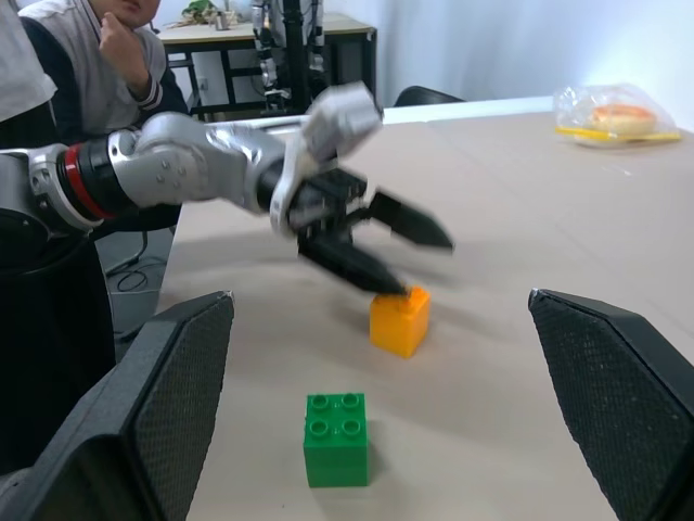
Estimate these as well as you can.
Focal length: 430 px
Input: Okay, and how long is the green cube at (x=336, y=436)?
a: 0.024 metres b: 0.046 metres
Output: b
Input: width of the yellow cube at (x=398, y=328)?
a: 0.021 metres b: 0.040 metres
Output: b
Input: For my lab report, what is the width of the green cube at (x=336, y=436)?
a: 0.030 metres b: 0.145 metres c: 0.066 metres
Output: a
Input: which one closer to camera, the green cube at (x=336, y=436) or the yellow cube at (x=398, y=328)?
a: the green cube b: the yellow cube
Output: a
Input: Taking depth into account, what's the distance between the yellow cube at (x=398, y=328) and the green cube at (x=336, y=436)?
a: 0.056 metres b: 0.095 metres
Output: b
